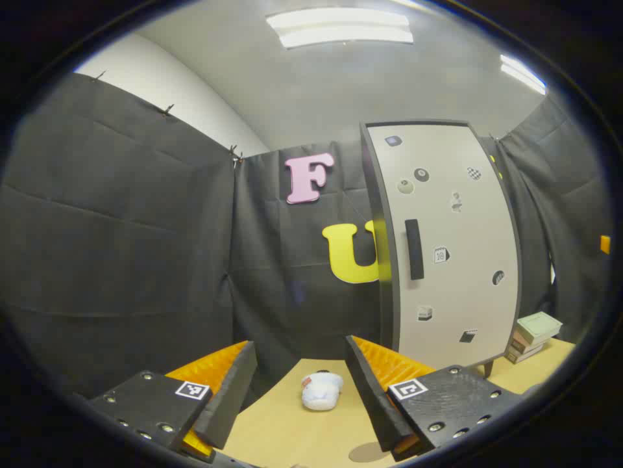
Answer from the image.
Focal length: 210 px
Measured from the camera, the closer of pixel (135, 243) and pixel (352, 112) is pixel (135, 243).
Pixel (355, 146) has a depth from the camera of 46.9 in.
In camera coordinates, pixel (242, 87) has a depth of 67.4 in.
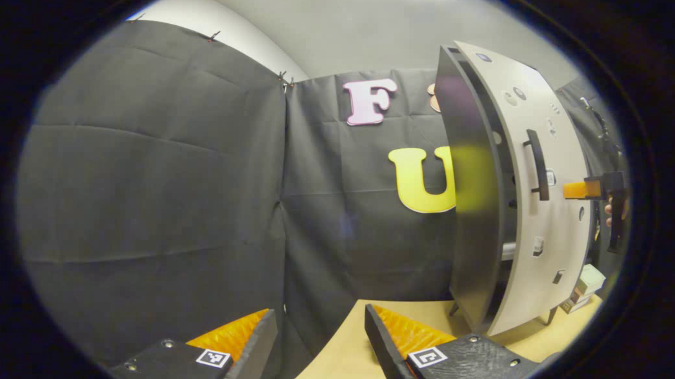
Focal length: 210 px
Measured from the camera, the closer of pixel (166, 198) and pixel (364, 180) is pixel (166, 198).
Pixel (472, 300) has a depth from the camera of 15.2 in.
In camera coordinates, pixel (291, 325) has a depth of 35.2 in.
